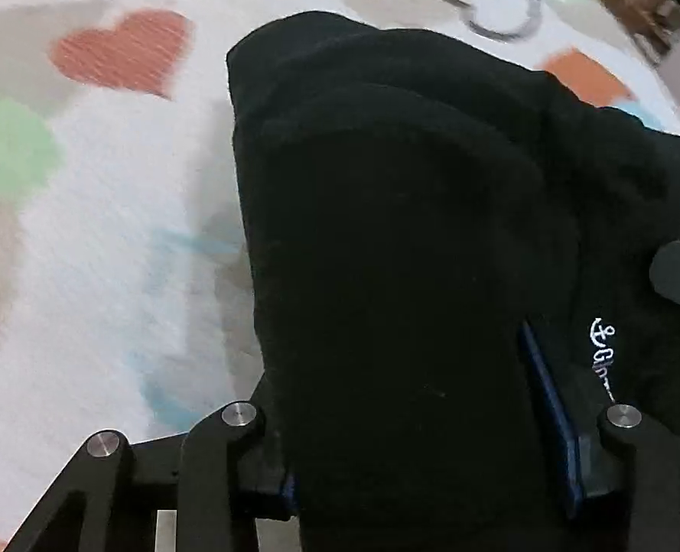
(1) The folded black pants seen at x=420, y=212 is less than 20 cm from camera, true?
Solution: Yes
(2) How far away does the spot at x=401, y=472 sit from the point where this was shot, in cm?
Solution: Approximately 7.4 cm.
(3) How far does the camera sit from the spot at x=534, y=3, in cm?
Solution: About 38.5 cm from the camera.
